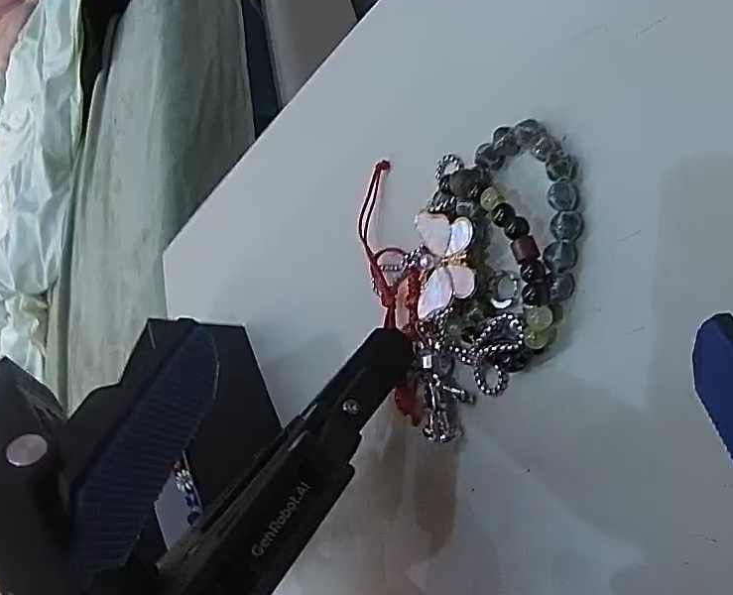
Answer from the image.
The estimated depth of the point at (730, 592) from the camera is 14.1 cm.
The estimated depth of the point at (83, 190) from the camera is 71.9 cm.
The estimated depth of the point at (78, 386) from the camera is 69.5 cm.
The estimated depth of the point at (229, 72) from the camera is 63.5 cm.
